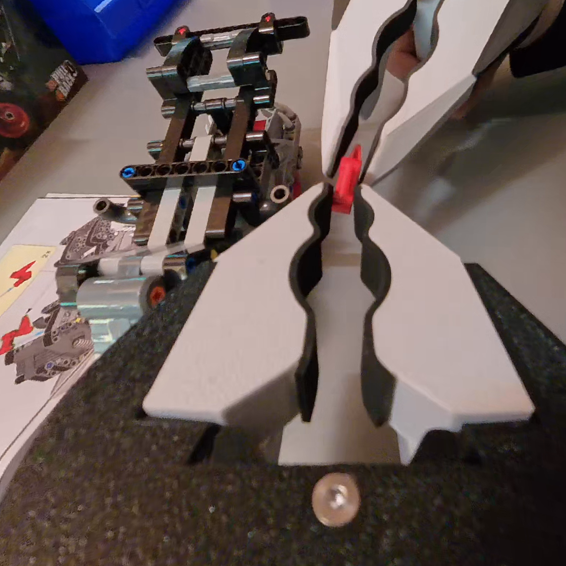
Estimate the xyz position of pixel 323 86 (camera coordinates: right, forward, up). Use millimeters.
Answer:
(35, 301, 162)

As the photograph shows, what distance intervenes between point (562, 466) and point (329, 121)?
143 mm

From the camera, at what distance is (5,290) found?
0.28 metres

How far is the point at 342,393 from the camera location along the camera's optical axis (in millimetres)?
180

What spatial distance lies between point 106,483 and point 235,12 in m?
0.48

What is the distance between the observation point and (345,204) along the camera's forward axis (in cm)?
14.5

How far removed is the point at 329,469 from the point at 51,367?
0.20 metres

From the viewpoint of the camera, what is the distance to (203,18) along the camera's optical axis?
0.43m

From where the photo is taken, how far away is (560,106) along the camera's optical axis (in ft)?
0.72

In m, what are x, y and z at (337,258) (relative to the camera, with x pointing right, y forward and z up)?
(0.033, 0.215, 0.015)

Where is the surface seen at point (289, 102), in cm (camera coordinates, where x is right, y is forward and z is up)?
(0.7, 30.3, 14.8)

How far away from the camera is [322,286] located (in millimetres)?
209

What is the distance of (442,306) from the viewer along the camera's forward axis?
81 millimetres

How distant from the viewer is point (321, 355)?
0.19 metres

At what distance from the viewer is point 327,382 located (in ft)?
0.60
